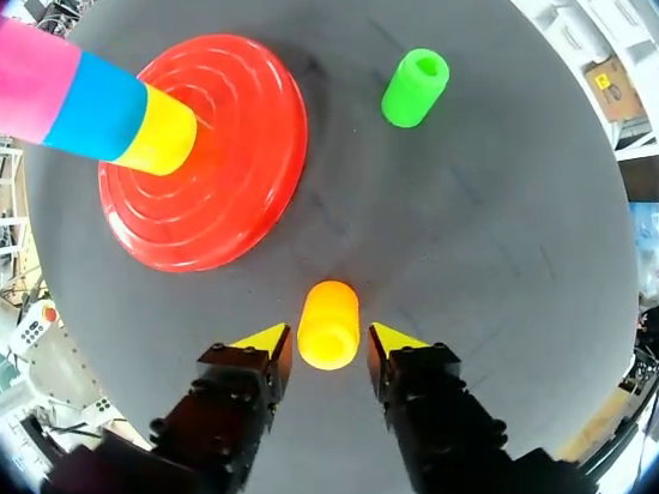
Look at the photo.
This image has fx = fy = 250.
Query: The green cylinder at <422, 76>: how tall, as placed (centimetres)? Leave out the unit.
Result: 5.0
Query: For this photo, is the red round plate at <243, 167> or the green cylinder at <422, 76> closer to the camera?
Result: green cylinder
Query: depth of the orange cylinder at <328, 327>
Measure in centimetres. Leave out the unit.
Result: 10.0
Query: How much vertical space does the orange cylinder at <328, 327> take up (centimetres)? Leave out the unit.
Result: 5.3
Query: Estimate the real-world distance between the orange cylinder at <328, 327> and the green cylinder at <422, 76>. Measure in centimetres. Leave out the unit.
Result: 11.8
